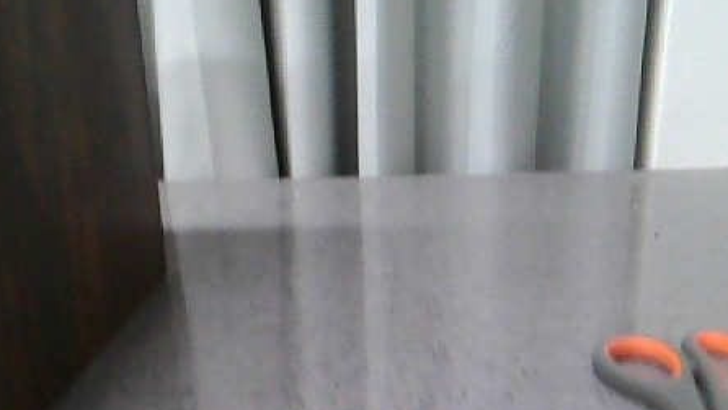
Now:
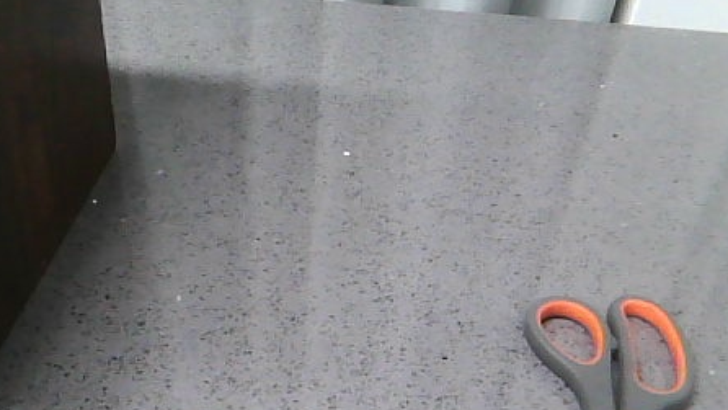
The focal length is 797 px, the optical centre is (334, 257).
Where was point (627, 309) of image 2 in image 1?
[702, 339]
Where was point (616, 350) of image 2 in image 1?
[697, 370]
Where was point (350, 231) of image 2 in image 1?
[398, 313]
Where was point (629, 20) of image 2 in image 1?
[650, 166]
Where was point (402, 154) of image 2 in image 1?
[444, 261]
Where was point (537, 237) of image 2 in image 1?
[593, 306]
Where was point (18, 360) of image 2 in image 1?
out of view
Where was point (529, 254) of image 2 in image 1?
[587, 317]
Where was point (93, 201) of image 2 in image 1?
[143, 310]
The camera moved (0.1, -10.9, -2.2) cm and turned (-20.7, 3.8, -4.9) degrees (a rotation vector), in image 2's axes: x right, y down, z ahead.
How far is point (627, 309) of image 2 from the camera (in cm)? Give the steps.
Match in image 1: (702, 339)
Lens distortion: small
Corrected for the turn = (702, 339) rotated by (20.7, -3.8, 4.9) degrees = (651, 78)
Shift in y = 78 - 309 = -231 px
Pixels from centre = 78 - 257 = -179 px
Depth = (focal length * move down - pixels from centre * move ahead) / shift = (797 * (-10.9) - (-179) * (-2.2)) / (-231) = (-8687.3 - 393.8) / (-231) = -9081.1 / (-231) = 39.3 cm
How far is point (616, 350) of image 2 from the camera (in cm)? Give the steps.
Match in image 1: (697, 370)
Lens distortion: small
Corrected for the turn = (697, 370) rotated by (20.7, -3.8, 4.9) degrees = (639, 108)
Shift in y = 108 - 350 = -242 px
Pixels from centre = 108 - 257 = -149 px
Depth = (focal length * move down - pixels from centre * move ahead) / shift = (797 * (-10.9) - (-149) * (-2.2)) / (-242) = (-8687.3 - 327.8) / (-242) = -9015.1 / (-242) = 37.3 cm
